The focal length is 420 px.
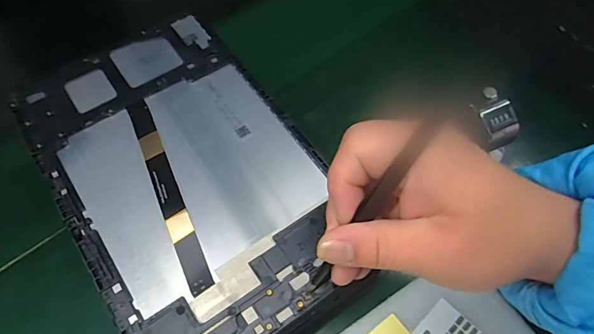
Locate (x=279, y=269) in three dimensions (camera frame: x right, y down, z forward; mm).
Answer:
(-10, 58, 233)

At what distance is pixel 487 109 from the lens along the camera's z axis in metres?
0.331

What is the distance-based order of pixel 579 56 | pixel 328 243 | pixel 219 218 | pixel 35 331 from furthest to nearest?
pixel 579 56
pixel 35 331
pixel 219 218
pixel 328 243

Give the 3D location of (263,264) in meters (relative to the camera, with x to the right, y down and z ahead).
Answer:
(-0.019, 0.055, 0.234)

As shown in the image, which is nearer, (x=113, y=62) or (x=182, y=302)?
(x=182, y=302)

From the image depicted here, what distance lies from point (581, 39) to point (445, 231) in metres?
0.277

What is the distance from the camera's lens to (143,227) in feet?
0.814

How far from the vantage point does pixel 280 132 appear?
28.3cm

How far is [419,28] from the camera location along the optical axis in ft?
1.497

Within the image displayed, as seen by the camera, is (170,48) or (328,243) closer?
(328,243)

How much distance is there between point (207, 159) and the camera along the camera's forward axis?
27.2cm

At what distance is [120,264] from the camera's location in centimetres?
23.8

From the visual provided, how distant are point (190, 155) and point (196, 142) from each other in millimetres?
10

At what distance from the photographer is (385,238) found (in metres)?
0.188

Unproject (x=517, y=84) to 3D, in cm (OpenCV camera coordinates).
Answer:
(22.5, -8.4, 42.9)

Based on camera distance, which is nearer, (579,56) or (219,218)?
(219,218)

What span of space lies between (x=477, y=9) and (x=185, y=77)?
292 mm

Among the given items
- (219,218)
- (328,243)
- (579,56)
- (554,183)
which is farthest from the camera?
(579,56)

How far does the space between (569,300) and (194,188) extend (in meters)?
0.208

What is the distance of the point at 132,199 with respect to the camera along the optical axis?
0.258 metres

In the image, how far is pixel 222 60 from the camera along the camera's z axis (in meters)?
0.313

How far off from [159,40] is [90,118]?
0.079 m

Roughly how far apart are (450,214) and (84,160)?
22.4cm
